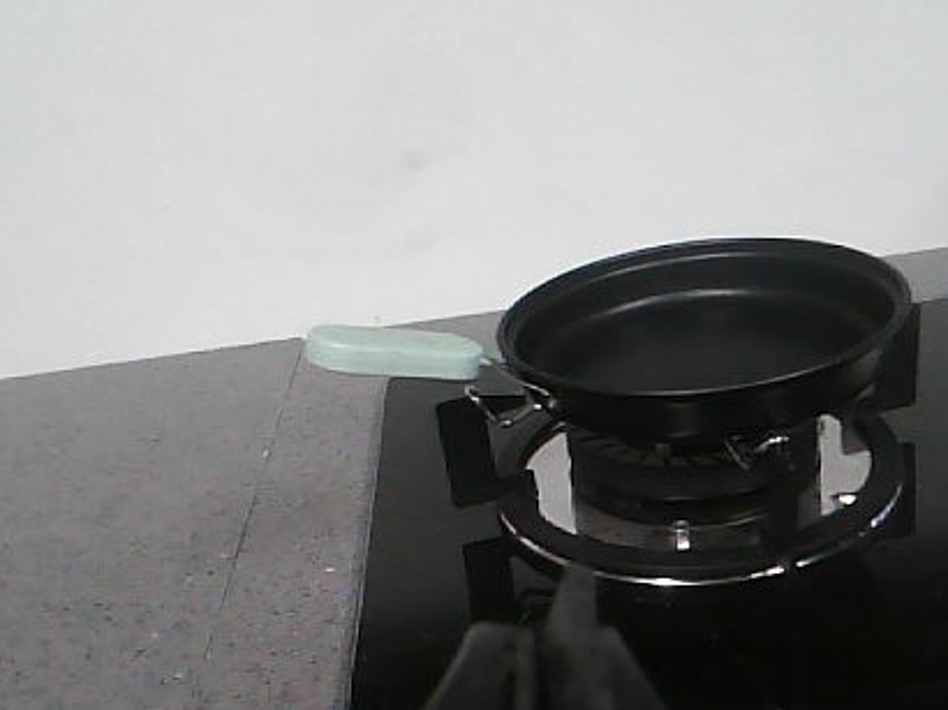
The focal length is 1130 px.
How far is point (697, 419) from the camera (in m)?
0.40
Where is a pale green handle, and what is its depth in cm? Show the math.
Pixel: (375, 350)
Edges: (306, 347), (483, 357)
Size in the image = sqrt((483 - 306)^2 + (357 - 347)^2) = 177 px
True size: about 6.4 cm
Distance from the camera = focal length * true size / size in the image = 1130 * 6.4 / 177 = 40.9 cm
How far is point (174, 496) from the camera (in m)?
0.57
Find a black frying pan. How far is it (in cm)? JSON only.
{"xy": [687, 343], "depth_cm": 51.7}
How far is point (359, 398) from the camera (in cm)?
65.3
